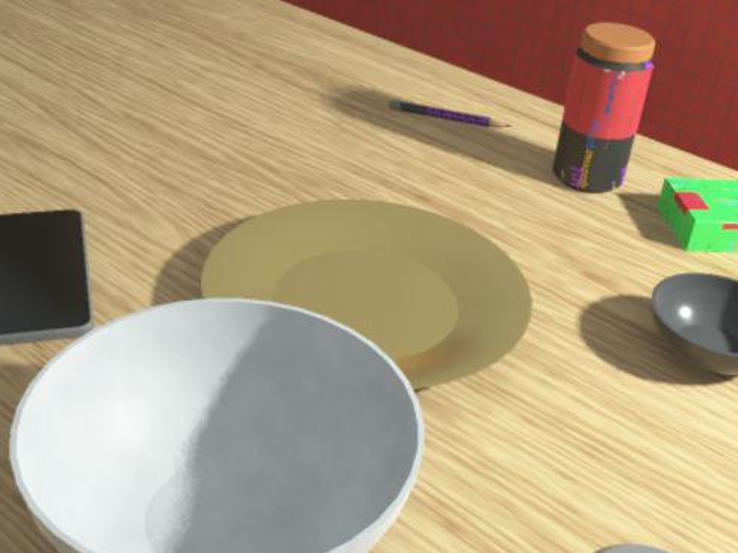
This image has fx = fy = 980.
Input: Guess how far the plate seen at (381, 281) is from the lens. Give it in centimeters.
Output: Approximately 71.2 centimetres.
Input: Guess how far pixel (18, 408) is from the lens. Give it in centimeters.
Output: Approximately 47.2 centimetres.
Input: Guess how far the jar seen at (602, 106) is from the lens. Give it in centimeters.
Output: Approximately 80.8 centimetres.
Input: Guess how far the box seen at (725, 216) is from the lens. Give it in centimeters.
Output: Approximately 78.4 centimetres.
